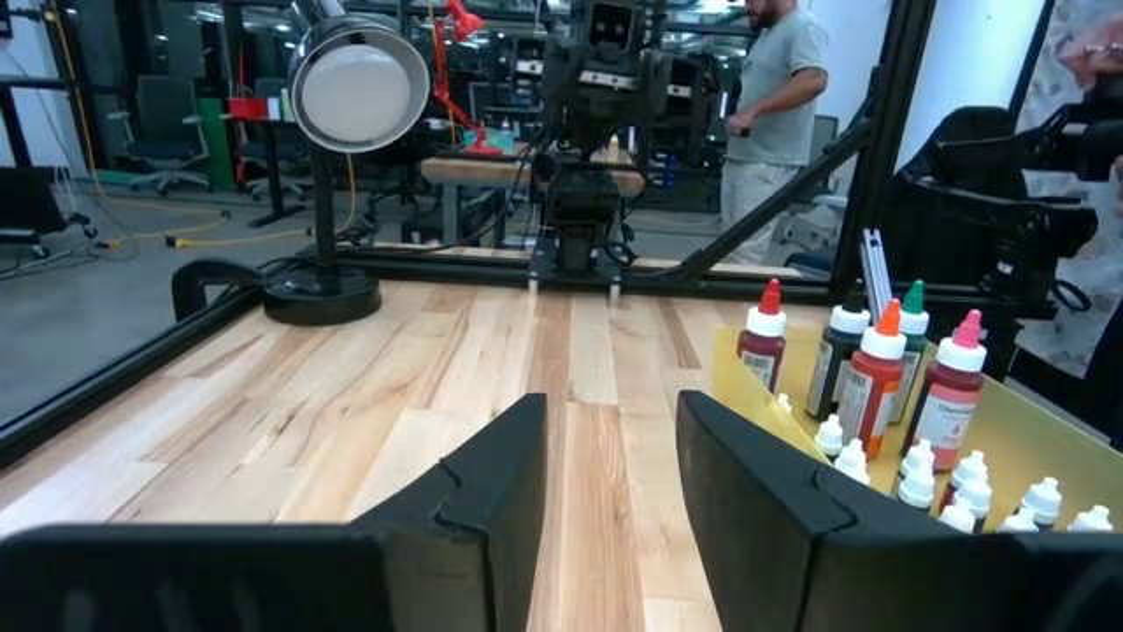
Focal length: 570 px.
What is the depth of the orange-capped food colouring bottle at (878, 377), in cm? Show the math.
True size ~ 3.5 cm
Edge pixels: (850, 368), (898, 384)
Size in pixels = sqrt((898 - 850)**2 + (384 - 368)**2) = 51 px
Distance from the camera = focal length * true size / size in pixels = 570 * 3.5 / 51 = 39.1 cm
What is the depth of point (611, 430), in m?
0.45
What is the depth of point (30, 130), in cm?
328.7
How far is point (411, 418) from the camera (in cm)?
44.5
